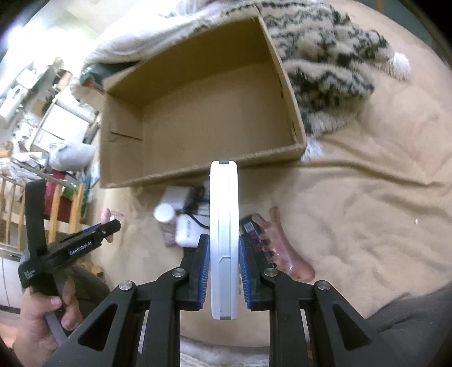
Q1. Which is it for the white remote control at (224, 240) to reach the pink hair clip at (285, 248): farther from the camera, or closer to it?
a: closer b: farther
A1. b

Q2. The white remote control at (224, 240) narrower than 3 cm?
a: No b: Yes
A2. b

